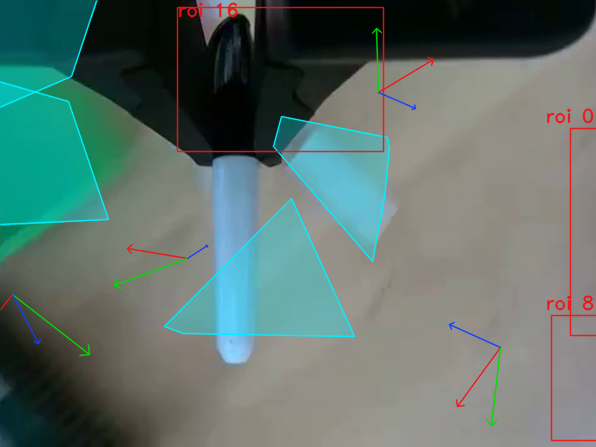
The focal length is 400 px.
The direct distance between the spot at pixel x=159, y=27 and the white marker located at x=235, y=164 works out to 0.037m.
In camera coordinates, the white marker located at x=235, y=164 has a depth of 0.094m.
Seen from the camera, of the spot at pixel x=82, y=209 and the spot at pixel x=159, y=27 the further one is the spot at pixel x=82, y=209.
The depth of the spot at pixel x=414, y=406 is 0.200m.
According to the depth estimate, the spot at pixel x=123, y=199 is 0.198m from the camera.
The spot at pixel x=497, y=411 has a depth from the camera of 0.196m.
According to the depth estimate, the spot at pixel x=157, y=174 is 0.195m from the camera.
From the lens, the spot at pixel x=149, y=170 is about 0.195m away.
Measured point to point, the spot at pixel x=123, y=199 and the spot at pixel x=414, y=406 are 0.177m apart.
